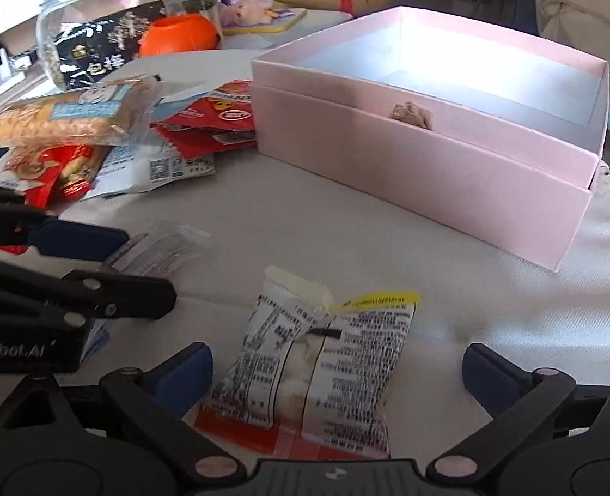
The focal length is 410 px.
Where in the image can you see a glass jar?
[86,20]

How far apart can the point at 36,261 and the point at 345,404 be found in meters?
0.196

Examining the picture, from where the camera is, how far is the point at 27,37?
1497mm

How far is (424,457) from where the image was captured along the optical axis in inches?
4.74

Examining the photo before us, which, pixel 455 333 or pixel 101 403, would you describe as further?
pixel 455 333

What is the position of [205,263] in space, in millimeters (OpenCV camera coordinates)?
(-49, 8, 196)

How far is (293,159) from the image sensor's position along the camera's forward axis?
0.247m

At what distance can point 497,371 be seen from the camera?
0.101 meters

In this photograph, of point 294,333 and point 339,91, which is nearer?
point 294,333

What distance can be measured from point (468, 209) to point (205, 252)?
13.2cm

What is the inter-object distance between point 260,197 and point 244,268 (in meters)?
0.055

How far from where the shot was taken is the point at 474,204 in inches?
7.17

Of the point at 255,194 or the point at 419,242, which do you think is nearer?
the point at 419,242

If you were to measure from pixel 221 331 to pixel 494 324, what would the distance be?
0.116 meters

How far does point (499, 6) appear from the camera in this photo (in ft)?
8.660

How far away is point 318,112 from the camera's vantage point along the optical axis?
21.0cm

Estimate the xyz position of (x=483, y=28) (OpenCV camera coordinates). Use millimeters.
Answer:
(158, -201, 304)

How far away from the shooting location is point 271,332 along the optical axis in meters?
0.149

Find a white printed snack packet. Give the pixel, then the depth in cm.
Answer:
(320, 364), 13.7 cm
